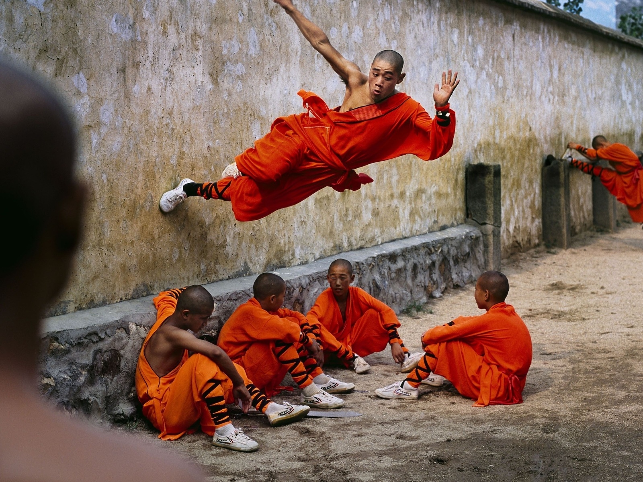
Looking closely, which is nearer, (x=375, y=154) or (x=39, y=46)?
(x=39, y=46)

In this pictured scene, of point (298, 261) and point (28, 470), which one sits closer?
point (28, 470)

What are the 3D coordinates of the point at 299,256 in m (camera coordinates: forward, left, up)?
(6.02, 0.19, -0.13)

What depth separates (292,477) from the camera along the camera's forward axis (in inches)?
131

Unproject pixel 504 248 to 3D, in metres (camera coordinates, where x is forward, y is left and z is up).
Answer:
(9.67, -2.47, -0.10)

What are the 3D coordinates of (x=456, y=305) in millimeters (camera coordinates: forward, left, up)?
(7691, -1455, -690)

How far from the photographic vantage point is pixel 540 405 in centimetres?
446

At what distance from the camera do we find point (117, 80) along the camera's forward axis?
13.9ft

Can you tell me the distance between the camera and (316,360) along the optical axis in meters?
5.20

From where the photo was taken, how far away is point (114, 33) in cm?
418

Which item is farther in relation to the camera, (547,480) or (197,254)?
(197,254)

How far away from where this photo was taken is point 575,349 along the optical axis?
19.1 feet

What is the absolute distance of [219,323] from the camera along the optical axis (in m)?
4.83

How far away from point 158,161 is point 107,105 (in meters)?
0.54

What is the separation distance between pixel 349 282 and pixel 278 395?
114 centimetres

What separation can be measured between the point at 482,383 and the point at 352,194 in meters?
2.68

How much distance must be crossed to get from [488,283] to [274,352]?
149 cm

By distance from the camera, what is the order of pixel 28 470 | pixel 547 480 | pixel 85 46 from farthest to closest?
pixel 85 46 > pixel 547 480 > pixel 28 470

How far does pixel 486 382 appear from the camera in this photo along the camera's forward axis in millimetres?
4535

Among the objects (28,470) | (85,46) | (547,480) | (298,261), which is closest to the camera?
(28,470)

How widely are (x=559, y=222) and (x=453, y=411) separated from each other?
7.22 meters

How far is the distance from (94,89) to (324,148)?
4.50 ft

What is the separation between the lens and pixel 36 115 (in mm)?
697
